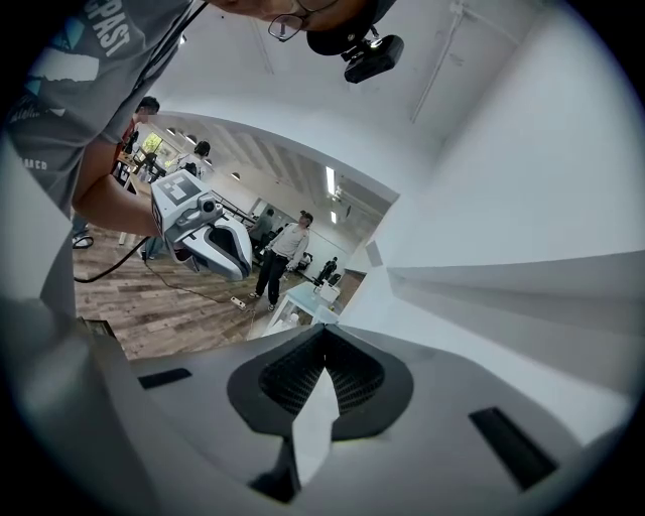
[request] How far off is the person @ (286, 248) from the spot at (187, 209) in inches? Just the number.
[reply] 93.2
[request] What's the camera depth reading for the spot at (349, 127) in inches? Just the number.
[reply] 51.8
[request] please estimate depth for the spot at (187, 209)
In inches, please. Just the number.
[reply] 6.9
[request] Tell me the distance between the camera and the person @ (286, 248). In inches, please. Just the number.
[reply] 98.4
